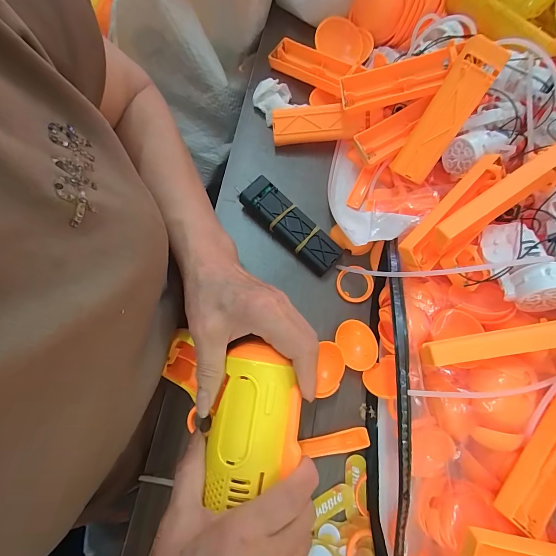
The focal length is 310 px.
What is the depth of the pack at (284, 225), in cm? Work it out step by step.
Edge pixels: (247, 187), (332, 266)
Actual span ≈ 11.2 cm
Span in the image = √((332 − 247)² + (266 − 187)²) = 116 px
Depth = focal length × actual span / span in the image = 310 × 11.2 / 116 = 29.9 cm
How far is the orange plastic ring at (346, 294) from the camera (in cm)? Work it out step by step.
Edge pixels: (335, 285), (374, 285)
Actual span ≈ 3.7 cm
Span in the image = 374 − 335 = 39 px
Depth = focal length × actual span / span in the image = 310 × 3.7 / 39 = 29.4 cm
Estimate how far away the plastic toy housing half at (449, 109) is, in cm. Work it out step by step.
Edge pixels: (492, 42), (404, 177)
Actual span ≈ 13.8 cm
Span in the image = √((492 − 404)² + (177 − 42)²) = 161 px
Depth = focal length × actual span / span in the image = 310 × 13.8 / 161 = 26.6 cm
